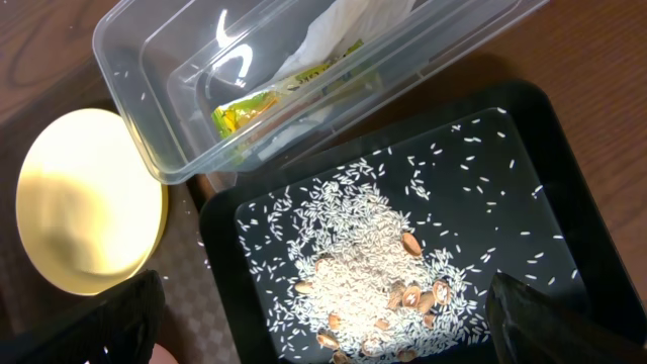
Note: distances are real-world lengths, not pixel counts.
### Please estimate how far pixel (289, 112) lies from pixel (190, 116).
roughly 164 millimetres

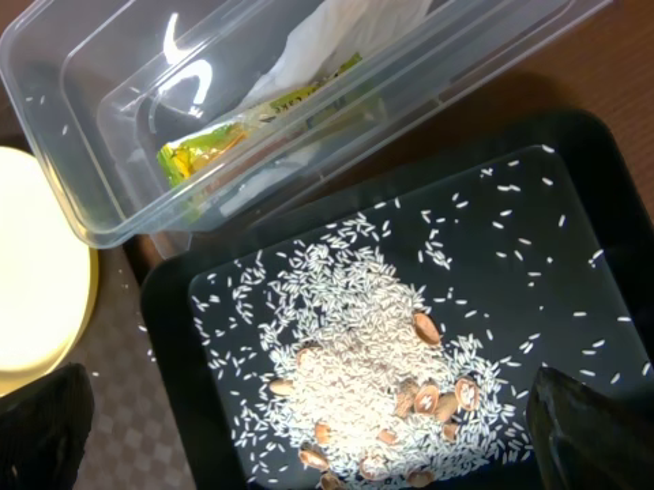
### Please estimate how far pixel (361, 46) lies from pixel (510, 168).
roughly 109 millimetres

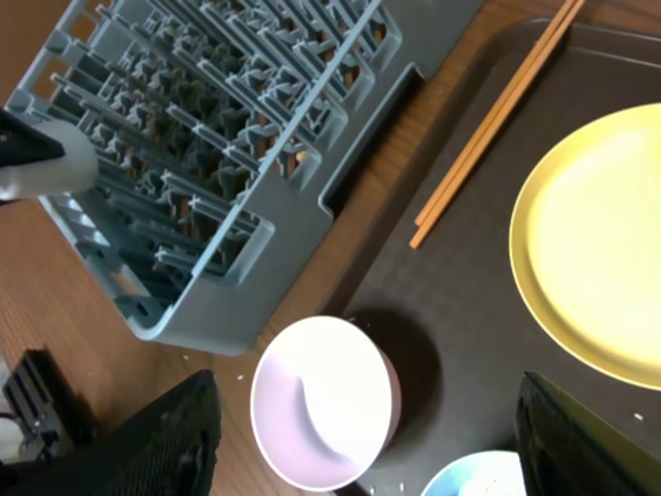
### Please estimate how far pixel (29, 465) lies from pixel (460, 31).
roughly 594 millimetres

